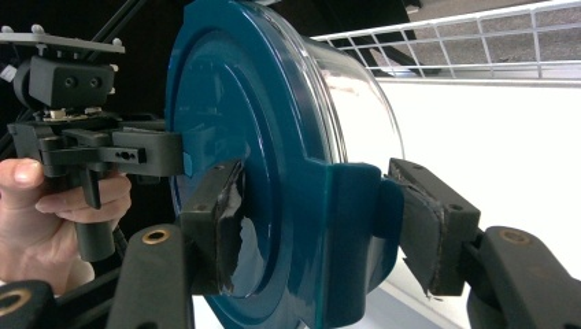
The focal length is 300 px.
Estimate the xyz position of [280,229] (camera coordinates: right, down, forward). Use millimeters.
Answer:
(-3, 19, 87)

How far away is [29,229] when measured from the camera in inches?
8.61

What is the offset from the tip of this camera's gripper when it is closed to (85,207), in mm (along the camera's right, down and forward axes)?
(-158, 25, 103)

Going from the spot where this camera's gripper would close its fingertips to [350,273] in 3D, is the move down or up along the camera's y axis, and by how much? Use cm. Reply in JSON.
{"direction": "down", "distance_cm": 2.1}

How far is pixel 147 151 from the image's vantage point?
16.6 cm

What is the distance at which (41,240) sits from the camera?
0.229 m

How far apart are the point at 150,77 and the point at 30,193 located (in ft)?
3.406

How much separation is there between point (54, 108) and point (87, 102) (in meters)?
0.023

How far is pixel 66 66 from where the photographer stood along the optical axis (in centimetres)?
19.9

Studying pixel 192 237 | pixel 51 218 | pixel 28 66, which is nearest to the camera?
pixel 192 237

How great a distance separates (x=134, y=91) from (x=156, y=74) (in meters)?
0.104

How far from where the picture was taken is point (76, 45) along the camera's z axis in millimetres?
203

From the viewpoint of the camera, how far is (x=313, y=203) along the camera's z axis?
0.072 metres

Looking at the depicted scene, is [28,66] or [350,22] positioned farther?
[350,22]

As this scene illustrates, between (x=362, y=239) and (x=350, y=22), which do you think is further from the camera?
(x=350, y=22)

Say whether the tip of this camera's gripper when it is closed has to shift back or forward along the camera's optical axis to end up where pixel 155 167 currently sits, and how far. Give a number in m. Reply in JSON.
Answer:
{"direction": "forward", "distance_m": 0.055}

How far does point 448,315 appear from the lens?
0.301 metres

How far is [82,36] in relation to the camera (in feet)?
3.092

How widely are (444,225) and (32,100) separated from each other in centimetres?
25.4

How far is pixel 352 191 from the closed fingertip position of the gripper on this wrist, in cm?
4.3

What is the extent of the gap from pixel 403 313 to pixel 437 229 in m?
0.329

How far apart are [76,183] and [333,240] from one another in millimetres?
213

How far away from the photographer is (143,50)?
3.508ft

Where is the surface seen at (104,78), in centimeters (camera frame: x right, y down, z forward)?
(-14.1, -6.5, 22.6)

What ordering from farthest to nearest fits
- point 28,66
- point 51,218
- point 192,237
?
point 51,218, point 28,66, point 192,237

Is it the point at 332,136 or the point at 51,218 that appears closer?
the point at 332,136

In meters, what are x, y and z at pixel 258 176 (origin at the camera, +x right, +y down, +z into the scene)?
(-0.009, 0.004, 0.088)
